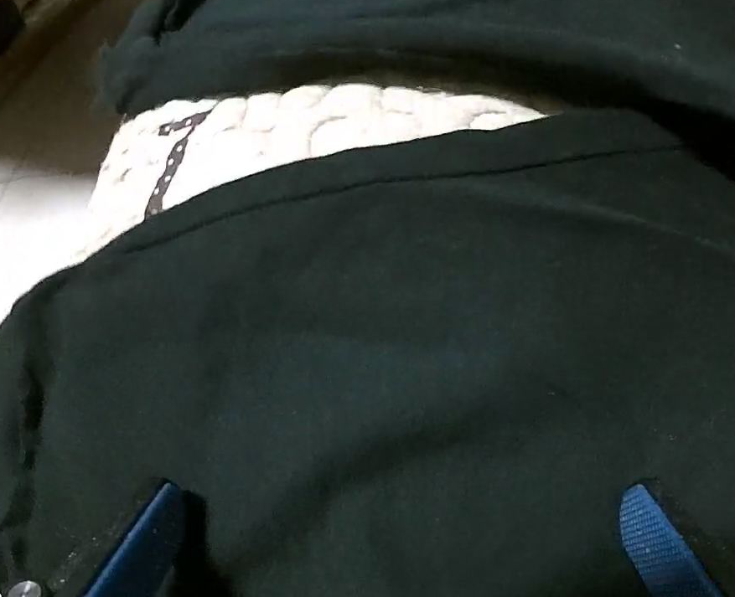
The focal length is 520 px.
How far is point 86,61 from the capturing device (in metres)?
0.770

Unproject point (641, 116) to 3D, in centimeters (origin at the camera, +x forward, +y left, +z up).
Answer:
(12.8, -7.8, 5.4)

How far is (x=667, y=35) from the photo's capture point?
0.494 ft

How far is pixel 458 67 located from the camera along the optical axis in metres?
0.145

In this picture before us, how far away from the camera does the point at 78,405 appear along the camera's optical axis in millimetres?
122

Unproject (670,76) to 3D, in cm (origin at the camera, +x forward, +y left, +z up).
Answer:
(12.1, -8.6, 6.7)

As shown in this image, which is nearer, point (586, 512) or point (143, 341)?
point (586, 512)

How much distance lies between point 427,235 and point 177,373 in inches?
2.71

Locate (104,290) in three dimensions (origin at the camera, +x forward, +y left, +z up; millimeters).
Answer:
(135, 76, 3)

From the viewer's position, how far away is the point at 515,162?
0.422 feet

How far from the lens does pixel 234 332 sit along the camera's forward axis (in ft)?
0.392

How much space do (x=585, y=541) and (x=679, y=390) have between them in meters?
0.042

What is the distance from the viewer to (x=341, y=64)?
0.514 ft

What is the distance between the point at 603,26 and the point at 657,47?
21 millimetres

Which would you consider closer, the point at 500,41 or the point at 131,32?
the point at 500,41

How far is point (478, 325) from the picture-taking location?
4.40 inches

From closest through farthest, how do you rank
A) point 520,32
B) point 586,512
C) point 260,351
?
point 586,512 → point 260,351 → point 520,32

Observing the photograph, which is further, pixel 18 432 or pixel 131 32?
pixel 131 32

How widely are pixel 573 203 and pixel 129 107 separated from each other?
180mm

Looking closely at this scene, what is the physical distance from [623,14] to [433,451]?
172mm

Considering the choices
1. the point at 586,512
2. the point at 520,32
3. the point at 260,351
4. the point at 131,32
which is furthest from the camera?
the point at 131,32

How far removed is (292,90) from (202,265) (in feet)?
0.229

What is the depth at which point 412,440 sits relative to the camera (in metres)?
0.103
